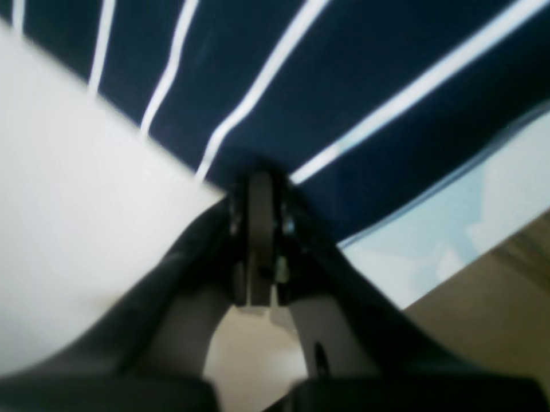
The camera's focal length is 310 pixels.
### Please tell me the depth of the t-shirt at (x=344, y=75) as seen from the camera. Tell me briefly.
The depth is 4.2 in.

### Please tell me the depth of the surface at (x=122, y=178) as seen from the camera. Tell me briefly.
The depth is 5.8 in.

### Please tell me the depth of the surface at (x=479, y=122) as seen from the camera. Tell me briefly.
The depth is 4.1 in.

